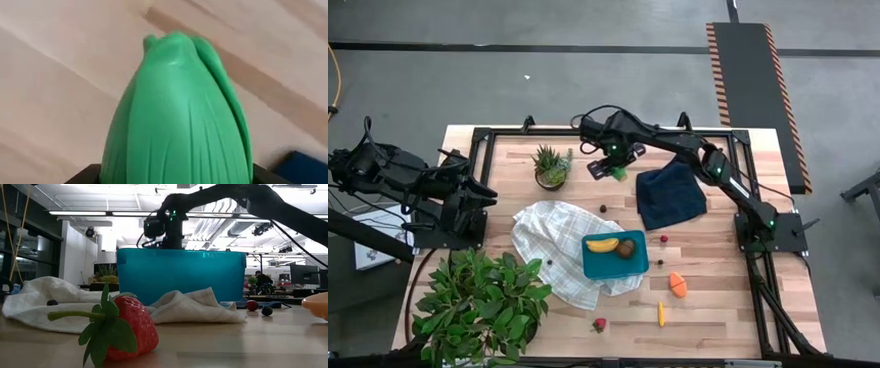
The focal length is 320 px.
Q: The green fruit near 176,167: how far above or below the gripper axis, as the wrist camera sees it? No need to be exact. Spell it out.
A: Up eighteen millimetres.
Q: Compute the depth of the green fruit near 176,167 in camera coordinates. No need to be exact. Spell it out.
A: Seventy-eight millimetres.
